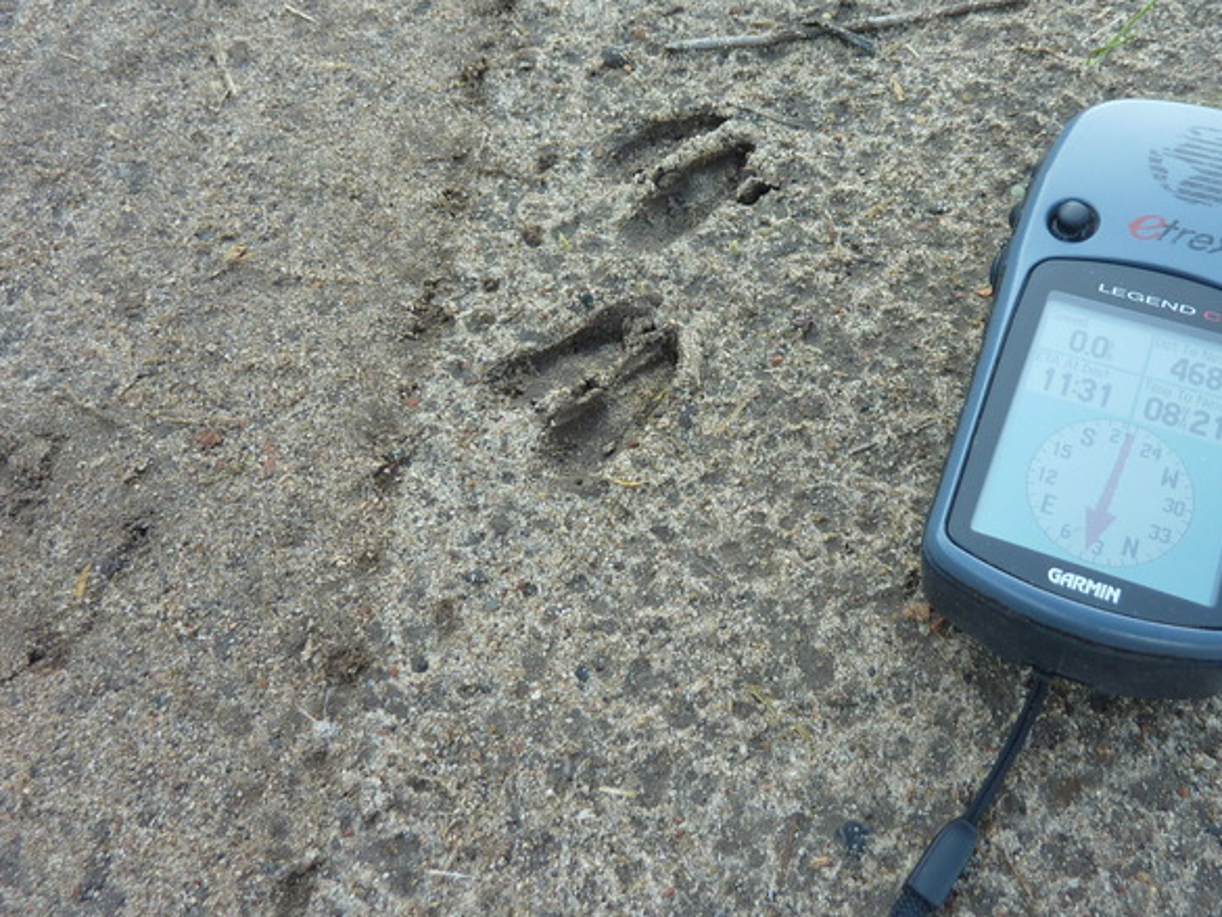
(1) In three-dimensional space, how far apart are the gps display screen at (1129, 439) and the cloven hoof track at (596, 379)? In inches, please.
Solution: That's roughly 4.3 in.
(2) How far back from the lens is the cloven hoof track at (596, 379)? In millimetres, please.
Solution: It's about 351 mm away.
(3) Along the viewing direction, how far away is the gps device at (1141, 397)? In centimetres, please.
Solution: About 29.9 cm.
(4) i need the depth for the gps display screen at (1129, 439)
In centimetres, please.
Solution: Looks like 29.5 cm.
